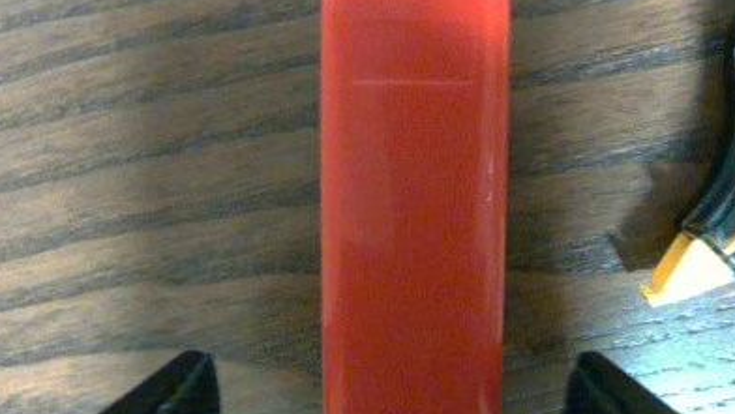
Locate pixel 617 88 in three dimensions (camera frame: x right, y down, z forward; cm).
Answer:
(4.1, -1.9, 9.6)

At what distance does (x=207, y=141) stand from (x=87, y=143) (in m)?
0.02

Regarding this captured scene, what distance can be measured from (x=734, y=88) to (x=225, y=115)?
82 mm

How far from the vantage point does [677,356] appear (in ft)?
0.33

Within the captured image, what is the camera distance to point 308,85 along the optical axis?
10.5 cm

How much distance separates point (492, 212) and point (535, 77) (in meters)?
0.04

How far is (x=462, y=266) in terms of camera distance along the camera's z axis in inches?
2.60

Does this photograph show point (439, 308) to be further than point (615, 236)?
No

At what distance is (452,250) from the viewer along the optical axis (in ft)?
0.22

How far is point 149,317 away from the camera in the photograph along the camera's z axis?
0.12m

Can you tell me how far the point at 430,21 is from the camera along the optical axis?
0.06 m

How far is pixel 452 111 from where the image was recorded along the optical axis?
0.06 m

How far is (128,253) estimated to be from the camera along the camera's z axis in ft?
0.38

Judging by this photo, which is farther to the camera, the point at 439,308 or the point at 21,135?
the point at 21,135

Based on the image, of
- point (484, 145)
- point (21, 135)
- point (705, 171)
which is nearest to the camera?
point (484, 145)

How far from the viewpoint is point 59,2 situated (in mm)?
111

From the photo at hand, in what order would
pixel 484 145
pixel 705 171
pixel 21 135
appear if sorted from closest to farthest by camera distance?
1. pixel 484 145
2. pixel 705 171
3. pixel 21 135

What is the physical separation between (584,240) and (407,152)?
49 millimetres

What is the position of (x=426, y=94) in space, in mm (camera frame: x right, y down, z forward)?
(6, -12, 62)

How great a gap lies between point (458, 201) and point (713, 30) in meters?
0.06

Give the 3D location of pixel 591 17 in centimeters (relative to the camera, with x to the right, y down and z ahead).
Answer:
(3.6, -3.1, 9.5)

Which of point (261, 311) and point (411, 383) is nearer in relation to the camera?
point (411, 383)

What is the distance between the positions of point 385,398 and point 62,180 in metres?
0.08
